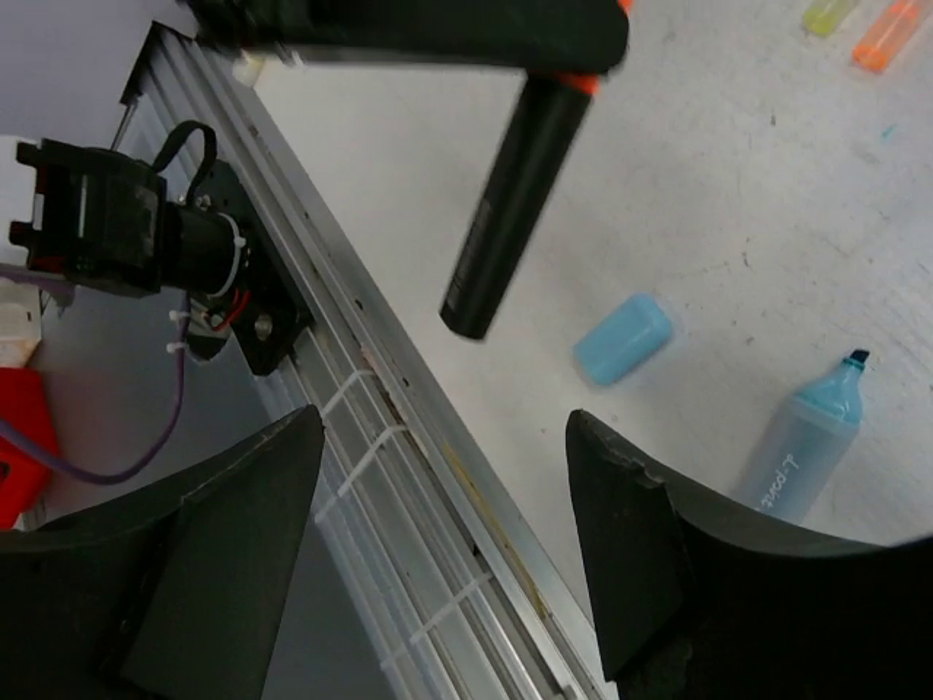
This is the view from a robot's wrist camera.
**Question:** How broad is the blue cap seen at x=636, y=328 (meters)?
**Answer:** 0.024 m

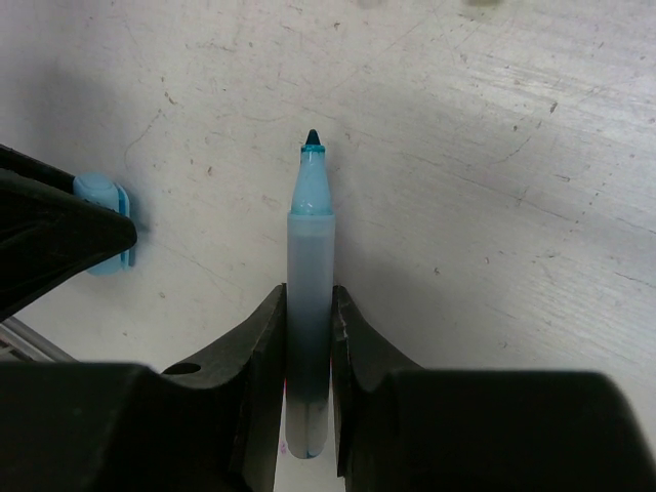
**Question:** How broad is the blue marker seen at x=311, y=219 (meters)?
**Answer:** 0.013 m

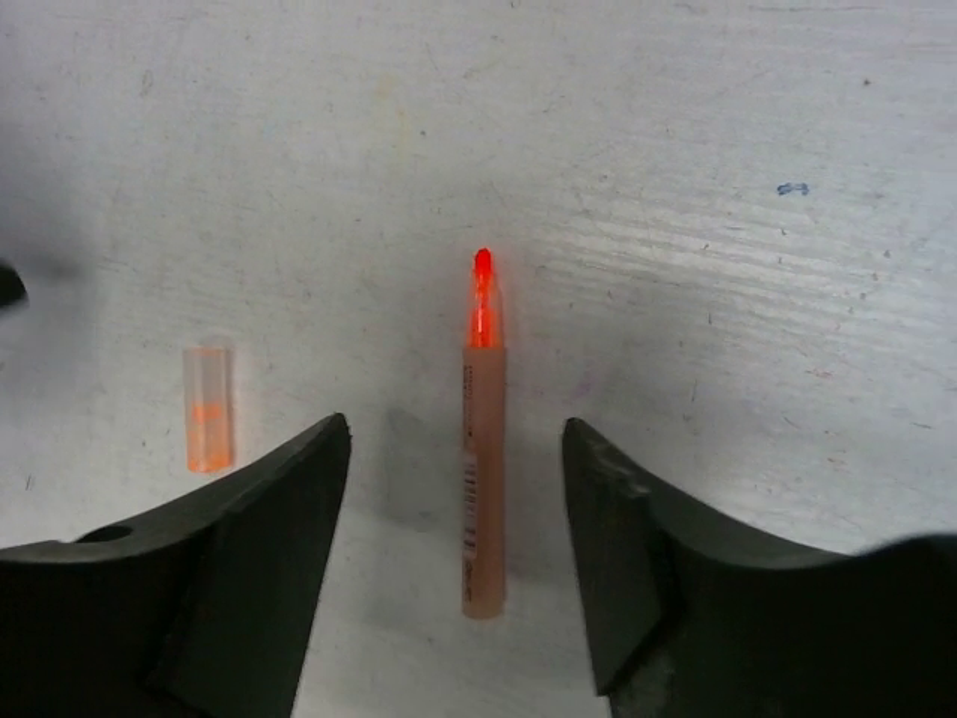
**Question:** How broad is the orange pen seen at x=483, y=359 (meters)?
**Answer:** 0.011 m

